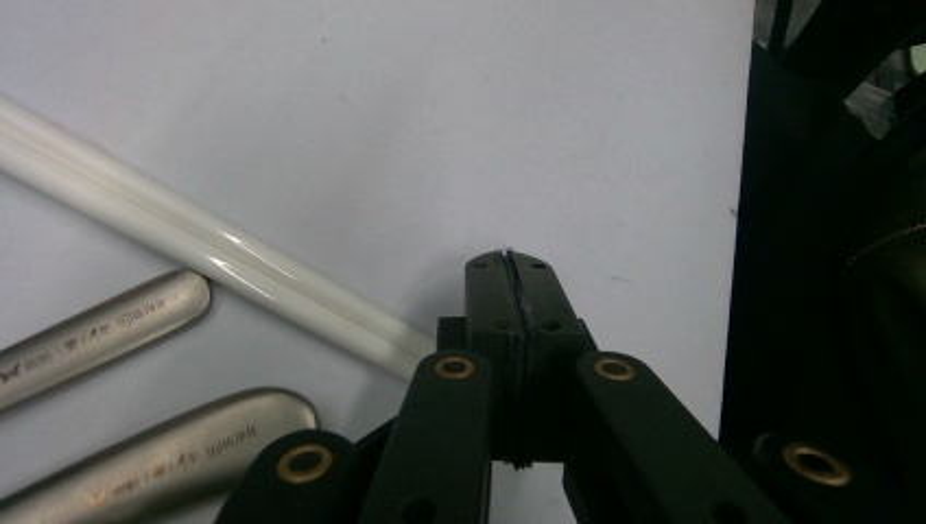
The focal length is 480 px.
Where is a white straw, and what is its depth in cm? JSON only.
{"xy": [46, 158], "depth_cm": 11.3}
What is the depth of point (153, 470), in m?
0.089
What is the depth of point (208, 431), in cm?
9.4
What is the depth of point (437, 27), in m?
0.149
